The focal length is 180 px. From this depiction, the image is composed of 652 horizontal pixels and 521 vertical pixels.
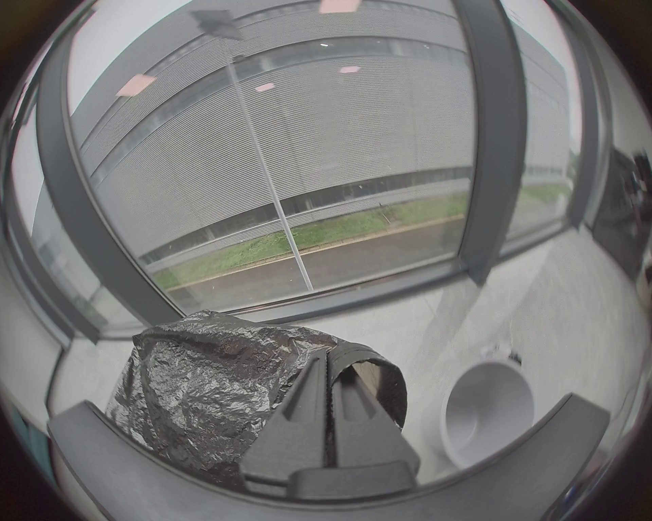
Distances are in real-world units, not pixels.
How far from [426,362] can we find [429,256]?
42.8cm

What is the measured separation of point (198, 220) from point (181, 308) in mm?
497

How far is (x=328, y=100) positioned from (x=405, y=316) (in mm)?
704

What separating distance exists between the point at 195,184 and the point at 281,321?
1.831 feet

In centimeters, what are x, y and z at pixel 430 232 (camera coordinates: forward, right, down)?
(61.7, 40.7, -11.2)

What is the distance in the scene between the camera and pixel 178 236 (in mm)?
477

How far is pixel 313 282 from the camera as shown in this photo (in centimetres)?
67.7

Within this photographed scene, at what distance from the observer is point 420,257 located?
26.90 inches

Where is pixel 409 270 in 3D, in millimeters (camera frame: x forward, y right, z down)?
(684, 343, 35)

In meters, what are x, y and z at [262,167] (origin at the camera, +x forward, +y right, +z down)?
(0.415, -0.166, -0.249)

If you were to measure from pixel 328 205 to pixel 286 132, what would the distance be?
0.232 metres

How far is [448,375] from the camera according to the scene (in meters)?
0.410

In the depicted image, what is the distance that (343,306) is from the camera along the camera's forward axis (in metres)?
0.644

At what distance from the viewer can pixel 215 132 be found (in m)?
0.336

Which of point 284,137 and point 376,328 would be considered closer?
point 284,137

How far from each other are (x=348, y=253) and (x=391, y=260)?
18.7cm

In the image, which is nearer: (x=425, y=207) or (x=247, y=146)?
(x=247, y=146)

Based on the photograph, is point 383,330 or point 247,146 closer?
point 247,146

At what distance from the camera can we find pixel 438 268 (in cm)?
65.9

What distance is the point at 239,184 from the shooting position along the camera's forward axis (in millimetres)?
430

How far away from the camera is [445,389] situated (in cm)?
38.3
